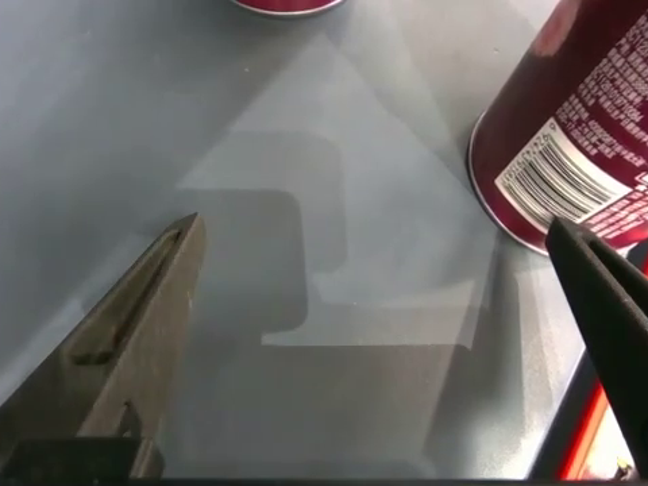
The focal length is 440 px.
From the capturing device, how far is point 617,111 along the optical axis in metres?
0.088

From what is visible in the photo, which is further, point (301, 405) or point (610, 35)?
point (301, 405)

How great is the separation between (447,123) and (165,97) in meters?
0.093

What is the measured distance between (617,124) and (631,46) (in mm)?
16

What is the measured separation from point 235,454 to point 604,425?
10.0 cm

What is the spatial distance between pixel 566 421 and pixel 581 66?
92mm

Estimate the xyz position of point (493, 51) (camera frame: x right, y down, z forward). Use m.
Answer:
(0.061, -0.068, 0.157)

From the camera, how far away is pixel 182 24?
6.22 inches

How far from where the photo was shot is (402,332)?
0.401ft

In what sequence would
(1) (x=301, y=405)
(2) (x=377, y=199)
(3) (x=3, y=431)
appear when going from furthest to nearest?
(2) (x=377, y=199) → (1) (x=301, y=405) → (3) (x=3, y=431)

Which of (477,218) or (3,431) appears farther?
(477,218)

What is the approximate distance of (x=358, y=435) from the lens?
0.370 feet

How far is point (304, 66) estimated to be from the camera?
15.3 centimetres

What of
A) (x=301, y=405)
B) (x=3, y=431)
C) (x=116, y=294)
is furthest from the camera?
(x=301, y=405)

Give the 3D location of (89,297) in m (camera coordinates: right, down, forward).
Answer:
(-0.064, 0.015, 0.125)

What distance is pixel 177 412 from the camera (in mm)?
115

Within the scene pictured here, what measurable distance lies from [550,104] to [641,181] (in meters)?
0.027

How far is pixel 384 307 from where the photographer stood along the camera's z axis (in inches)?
4.90

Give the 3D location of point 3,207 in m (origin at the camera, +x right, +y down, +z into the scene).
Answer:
(-0.093, -0.010, 0.134)

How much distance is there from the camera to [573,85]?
0.095 metres

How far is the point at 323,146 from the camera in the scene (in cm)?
14.2

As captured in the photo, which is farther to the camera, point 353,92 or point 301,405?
point 353,92

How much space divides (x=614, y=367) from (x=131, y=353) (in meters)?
0.098
